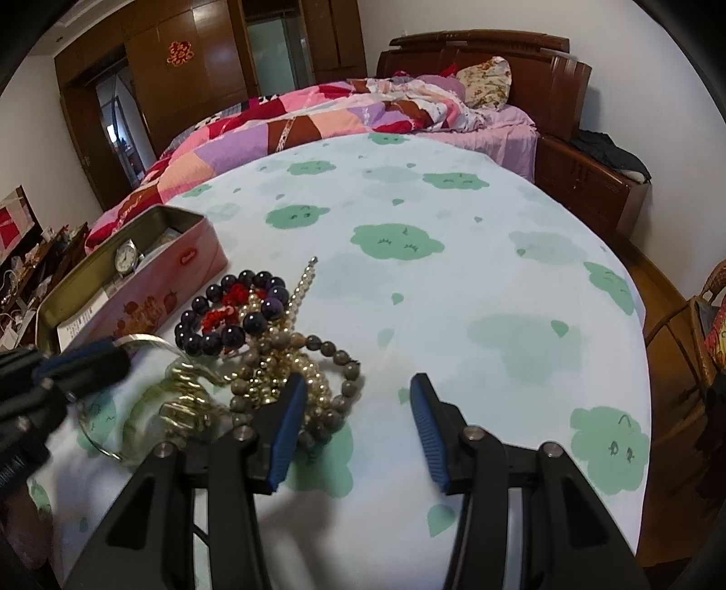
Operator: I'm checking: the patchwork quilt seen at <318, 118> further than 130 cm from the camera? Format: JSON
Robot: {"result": false}
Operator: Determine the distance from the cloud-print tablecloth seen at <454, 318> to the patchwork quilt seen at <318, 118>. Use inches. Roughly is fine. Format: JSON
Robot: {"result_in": 38}
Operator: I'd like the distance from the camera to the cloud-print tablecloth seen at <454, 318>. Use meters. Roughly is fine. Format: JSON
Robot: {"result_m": 0.15}
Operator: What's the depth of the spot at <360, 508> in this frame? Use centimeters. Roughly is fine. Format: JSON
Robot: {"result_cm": 9}
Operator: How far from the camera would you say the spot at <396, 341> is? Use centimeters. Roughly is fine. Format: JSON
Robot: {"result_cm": 15}
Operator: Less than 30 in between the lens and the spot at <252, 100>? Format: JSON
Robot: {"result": false}
